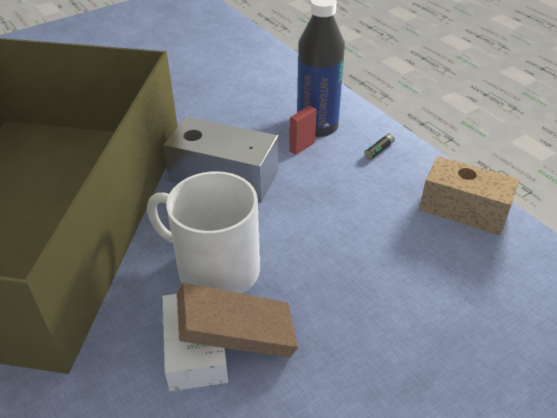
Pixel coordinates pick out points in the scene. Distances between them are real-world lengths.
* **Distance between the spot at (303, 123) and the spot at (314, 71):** 6cm
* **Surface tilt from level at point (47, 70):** 90 deg
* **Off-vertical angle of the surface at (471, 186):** 90 deg
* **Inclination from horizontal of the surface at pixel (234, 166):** 90 deg
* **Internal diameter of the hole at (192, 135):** 2cm
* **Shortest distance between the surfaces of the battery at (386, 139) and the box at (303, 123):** 7cm
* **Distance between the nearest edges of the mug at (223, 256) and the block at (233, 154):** 7cm
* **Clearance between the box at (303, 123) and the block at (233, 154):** 4cm
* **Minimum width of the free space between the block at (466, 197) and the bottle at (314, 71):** 16cm
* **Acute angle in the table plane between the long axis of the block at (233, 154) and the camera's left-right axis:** 19 deg
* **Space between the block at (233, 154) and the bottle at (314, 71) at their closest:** 9cm
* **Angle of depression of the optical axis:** 43 deg
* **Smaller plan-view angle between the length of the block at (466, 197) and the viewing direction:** 63 deg
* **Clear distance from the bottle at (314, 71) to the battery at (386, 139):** 6cm
